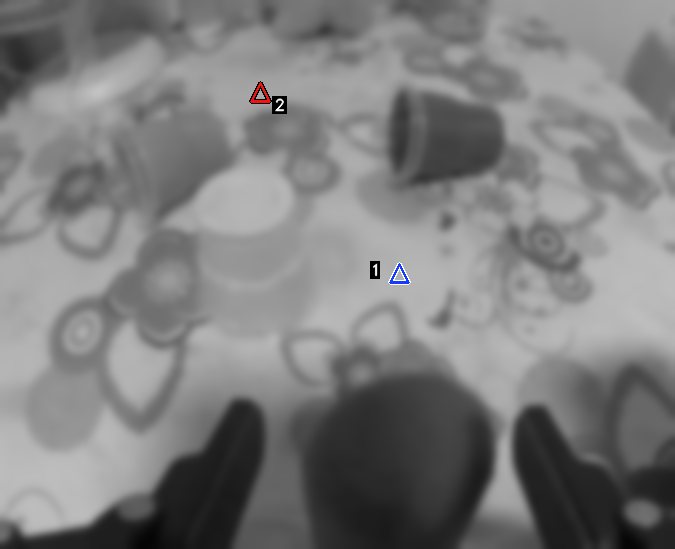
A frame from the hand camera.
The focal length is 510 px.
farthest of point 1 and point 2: point 2
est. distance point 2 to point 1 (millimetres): 256
